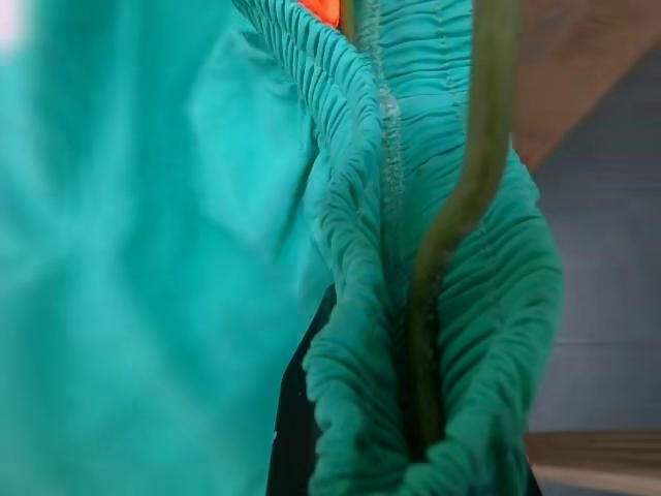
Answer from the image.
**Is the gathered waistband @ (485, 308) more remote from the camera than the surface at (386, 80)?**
no

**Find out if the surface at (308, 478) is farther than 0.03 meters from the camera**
yes

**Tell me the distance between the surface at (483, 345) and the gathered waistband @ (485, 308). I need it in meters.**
~0.006 meters

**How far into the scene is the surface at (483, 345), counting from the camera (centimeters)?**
~6.7 centimeters

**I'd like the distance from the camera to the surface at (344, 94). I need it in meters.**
~0.095 meters

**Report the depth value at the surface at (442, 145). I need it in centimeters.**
~8.7 centimeters

